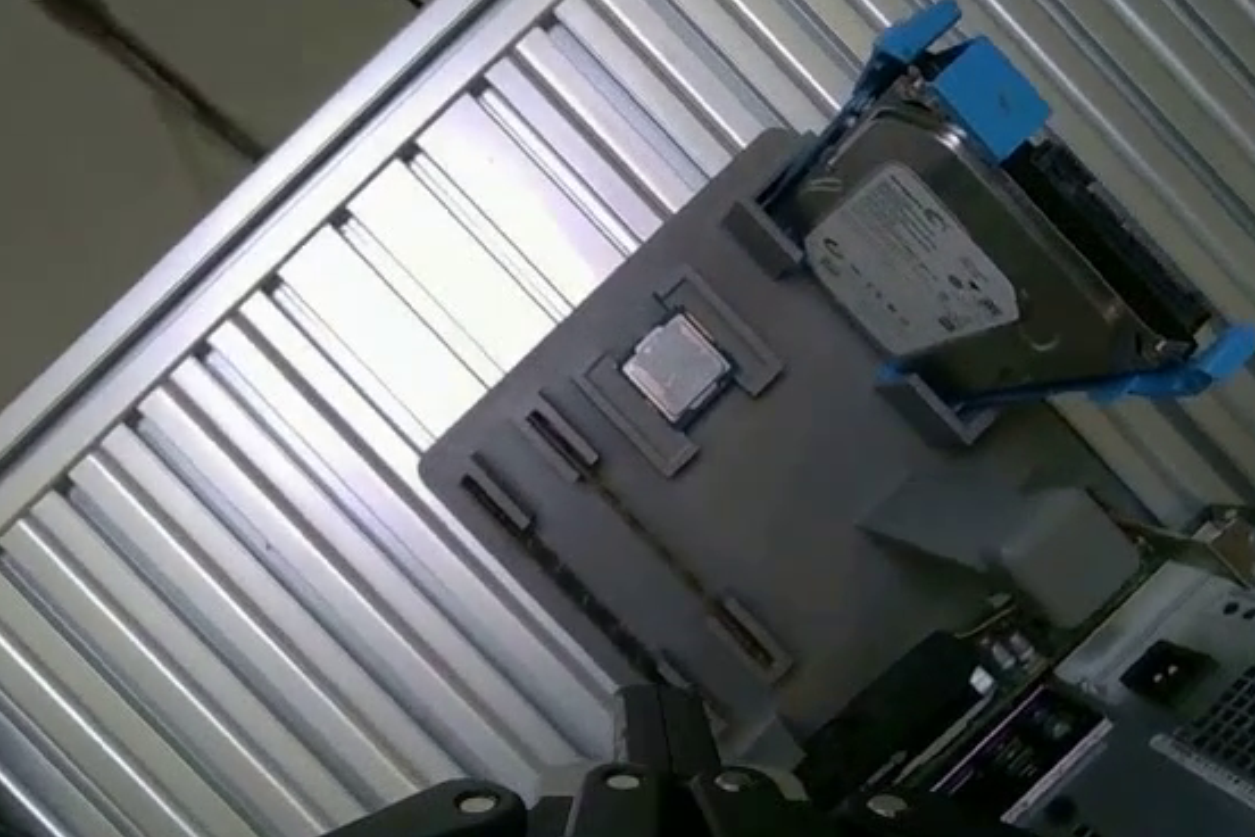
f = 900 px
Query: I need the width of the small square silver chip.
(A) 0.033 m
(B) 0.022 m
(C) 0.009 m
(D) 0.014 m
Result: (A) 0.033 m
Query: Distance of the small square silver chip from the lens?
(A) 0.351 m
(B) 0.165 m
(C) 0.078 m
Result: (A) 0.351 m
